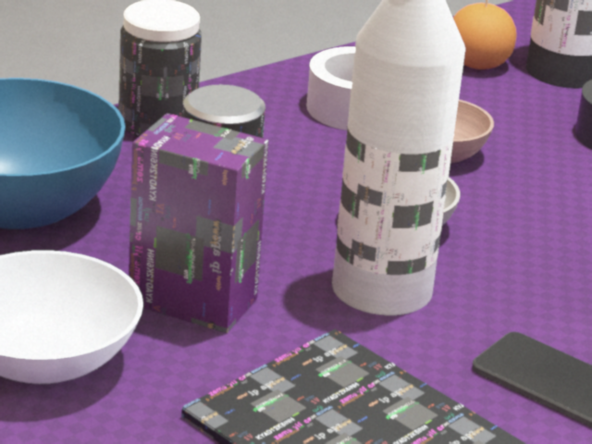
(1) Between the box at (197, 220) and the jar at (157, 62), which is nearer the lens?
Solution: box
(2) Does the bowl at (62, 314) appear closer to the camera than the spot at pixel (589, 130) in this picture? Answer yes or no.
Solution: Yes
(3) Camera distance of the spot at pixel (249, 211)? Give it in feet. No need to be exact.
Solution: 4
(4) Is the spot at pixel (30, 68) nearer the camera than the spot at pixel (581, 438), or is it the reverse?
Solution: spot at pixel (581, 438)
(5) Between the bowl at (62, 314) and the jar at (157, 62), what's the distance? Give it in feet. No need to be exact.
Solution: 1
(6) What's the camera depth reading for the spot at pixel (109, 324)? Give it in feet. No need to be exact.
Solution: 4
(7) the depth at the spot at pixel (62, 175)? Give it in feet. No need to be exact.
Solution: 5
